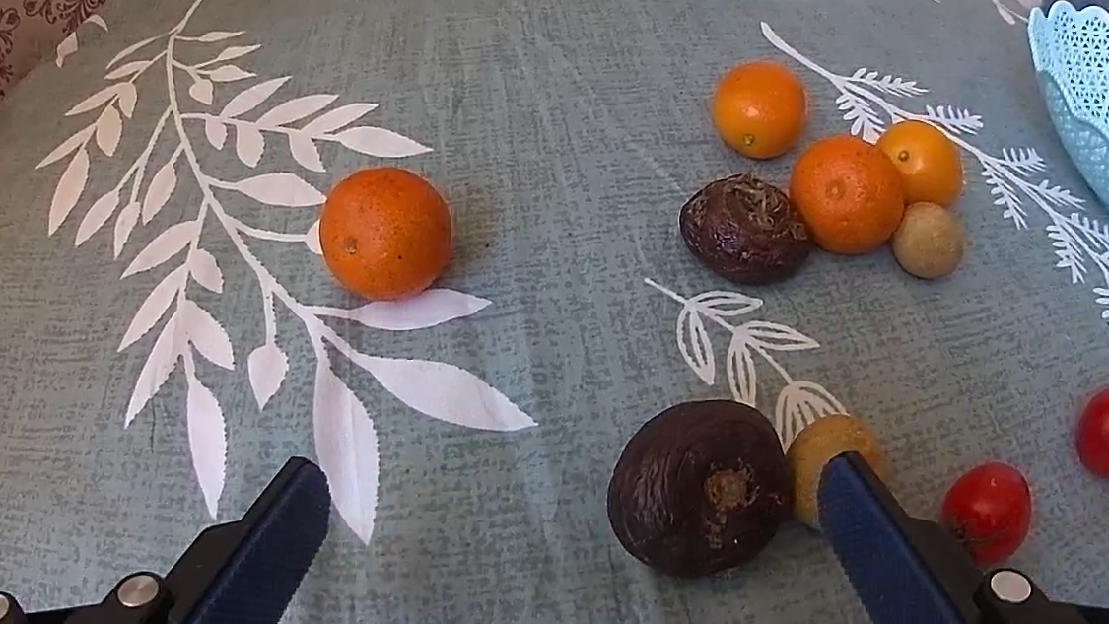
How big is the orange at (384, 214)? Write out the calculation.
Actual span ≈ 3.7 cm
Edges: (384, 168), (384, 299)
Apparent span = 299 - 168 = 131 px
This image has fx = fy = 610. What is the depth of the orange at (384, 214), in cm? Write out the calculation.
Depth = focal length · actual span / apparent span = 610 · 3.7 / 131 = 17.2 cm
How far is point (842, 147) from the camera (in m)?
0.18
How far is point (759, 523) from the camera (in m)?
0.12
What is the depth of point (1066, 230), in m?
0.21
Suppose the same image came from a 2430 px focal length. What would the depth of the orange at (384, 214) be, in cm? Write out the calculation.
Depth = focal length · actual span / apparent span = 2430 · 3.7 / 131 = 68.6 cm
